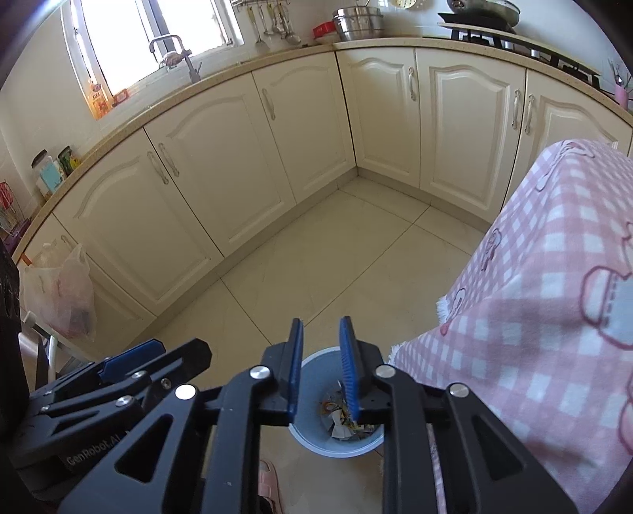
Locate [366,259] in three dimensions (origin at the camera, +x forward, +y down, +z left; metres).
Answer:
(0.964, -0.020, -0.193)

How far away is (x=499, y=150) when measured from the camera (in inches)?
23.79

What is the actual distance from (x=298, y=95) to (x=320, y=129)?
215 millimetres

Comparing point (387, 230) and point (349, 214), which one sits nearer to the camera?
point (387, 230)

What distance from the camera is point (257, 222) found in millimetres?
1049

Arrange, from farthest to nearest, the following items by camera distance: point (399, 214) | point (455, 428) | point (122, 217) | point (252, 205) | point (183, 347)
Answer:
point (399, 214) → point (252, 205) → point (122, 217) → point (183, 347) → point (455, 428)

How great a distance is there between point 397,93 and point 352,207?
59.7cm

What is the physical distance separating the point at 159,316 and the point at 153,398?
1.085 m

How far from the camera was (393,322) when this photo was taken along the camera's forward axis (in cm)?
77.5

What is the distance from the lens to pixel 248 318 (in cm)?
90.1

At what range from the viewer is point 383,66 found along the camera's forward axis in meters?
0.703

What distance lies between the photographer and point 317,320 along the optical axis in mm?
841

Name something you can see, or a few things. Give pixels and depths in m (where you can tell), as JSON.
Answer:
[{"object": "bin", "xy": [336, 438], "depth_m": 0.539}, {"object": "plastic bag", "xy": [59, 293]}, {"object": "pink slipper", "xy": [269, 486]}]

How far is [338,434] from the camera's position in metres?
0.536

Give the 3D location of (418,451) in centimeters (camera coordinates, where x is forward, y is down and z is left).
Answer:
(4.3, 4.6, -2.5)

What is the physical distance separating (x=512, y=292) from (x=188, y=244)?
3.251 ft

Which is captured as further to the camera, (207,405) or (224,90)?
(224,90)

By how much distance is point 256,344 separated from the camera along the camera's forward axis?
82.6 centimetres
